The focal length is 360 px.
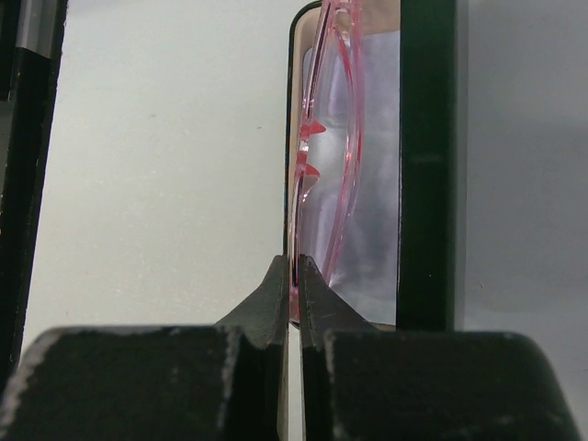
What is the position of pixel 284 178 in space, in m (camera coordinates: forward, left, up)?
(0.198, 0.008, 0.024)

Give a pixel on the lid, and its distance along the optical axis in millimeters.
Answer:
(424,165), 93 millimeters

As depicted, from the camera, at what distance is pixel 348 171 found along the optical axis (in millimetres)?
181

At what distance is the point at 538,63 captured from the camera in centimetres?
15.6

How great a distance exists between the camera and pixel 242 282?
0.673ft

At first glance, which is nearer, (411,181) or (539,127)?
(411,181)

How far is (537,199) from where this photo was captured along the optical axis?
15.5cm

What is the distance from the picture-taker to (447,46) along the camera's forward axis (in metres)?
0.093

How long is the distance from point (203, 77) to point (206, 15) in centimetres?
3.9

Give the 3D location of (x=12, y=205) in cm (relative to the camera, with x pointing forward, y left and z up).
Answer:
(28.4, 22.9, 1.4)

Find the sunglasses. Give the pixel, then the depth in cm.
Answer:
(335,138), 18.4 cm

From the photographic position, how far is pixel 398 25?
0.172m

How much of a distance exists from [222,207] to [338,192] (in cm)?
7.1

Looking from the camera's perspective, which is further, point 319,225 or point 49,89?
point 49,89

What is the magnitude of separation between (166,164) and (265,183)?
0.235 ft

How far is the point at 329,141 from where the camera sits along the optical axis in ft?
0.606

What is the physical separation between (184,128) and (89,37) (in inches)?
4.45

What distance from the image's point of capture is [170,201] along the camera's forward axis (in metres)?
0.225

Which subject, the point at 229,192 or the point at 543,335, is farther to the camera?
the point at 229,192
